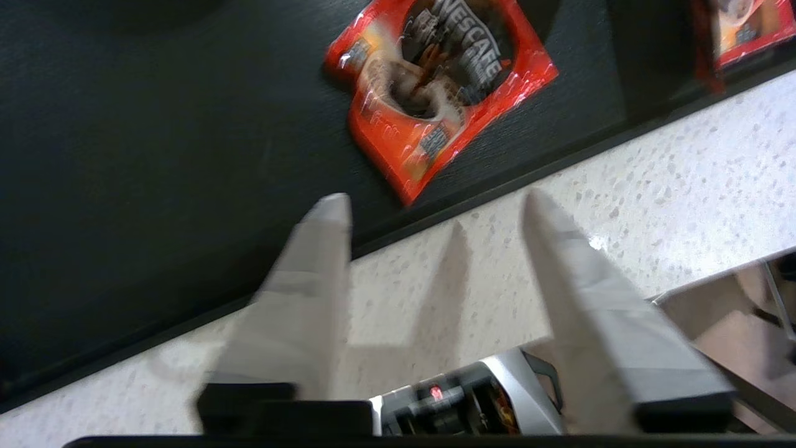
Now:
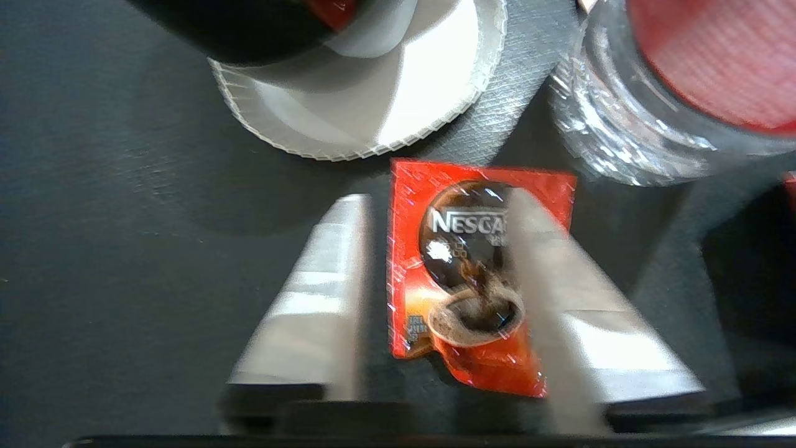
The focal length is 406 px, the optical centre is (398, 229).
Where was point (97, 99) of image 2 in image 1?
out of view
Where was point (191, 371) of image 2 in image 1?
[134, 200]
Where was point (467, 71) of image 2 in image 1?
out of view
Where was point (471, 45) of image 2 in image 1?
out of view
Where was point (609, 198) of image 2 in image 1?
out of view
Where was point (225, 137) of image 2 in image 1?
out of view
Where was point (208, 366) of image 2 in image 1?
[150, 191]
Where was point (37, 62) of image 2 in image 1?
out of view
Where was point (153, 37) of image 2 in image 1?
out of view
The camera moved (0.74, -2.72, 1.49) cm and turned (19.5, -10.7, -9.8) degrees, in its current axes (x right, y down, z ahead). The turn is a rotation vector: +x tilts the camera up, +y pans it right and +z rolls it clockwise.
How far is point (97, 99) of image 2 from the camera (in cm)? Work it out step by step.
Match in image 1: out of view, so can't triangulate
Depth ≈ 17.2 cm
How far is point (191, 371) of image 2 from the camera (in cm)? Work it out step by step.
Match in image 1: (134, 200)
Lens distortion: small
Corrected for the turn = (134, 200) rotated by (-19.5, 10.7, 9.8) degrees = (225, 301)
Disparity in y = 301 - 371 = -70 px
Pixels from centre = 301 - 229 = 72 px
Depth = (focal length * move down - pixels from centre * move ahead) / disparity = (406 * (-2.72) - 72 * 1.49) / (-70) = (-1104.32 - 107.28) / (-70) = -1211.6 / (-70) = 17.3 cm
